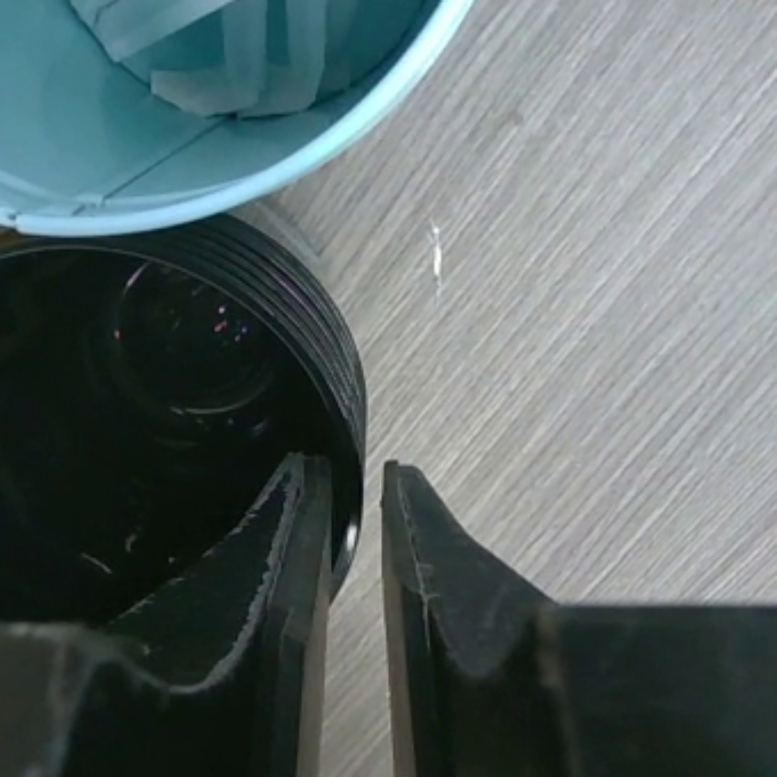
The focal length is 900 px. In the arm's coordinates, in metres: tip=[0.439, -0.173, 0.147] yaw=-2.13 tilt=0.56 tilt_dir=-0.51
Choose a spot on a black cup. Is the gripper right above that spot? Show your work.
Black cup: pixel (74, 410)
Spot straight below the gripper: (368, 290)
Gap right in the image: about -0.065 m
Gap up in the image: about -0.011 m
Image right, in the arm's axes = (cos(yaw), sin(yaw)) = (cos(-2.13), sin(-2.13)) = (-0.531, -0.848)
Image up, in the arm's axes = (-sin(yaw), cos(yaw)) = (0.848, -0.531)
Move = gap right * image right + gap up * image up = -0.065 * (-0.531, -0.848) + (-0.011) * (0.848, -0.531) = (0.025, 0.061) m
Goal = tip + move = (0.439, -0.173) + (0.025, 0.061) = (0.464, -0.112) m
Distance to move = sqrt(0.025^2 + 0.061^2) = 0.066 m
Lined up (within 0.02 m)? 0.066 >= 0.02, so no
